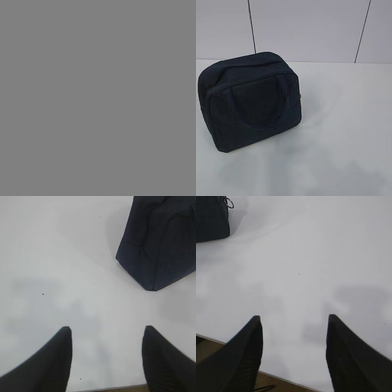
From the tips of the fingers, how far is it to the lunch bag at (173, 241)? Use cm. Roughly 27.4 cm.
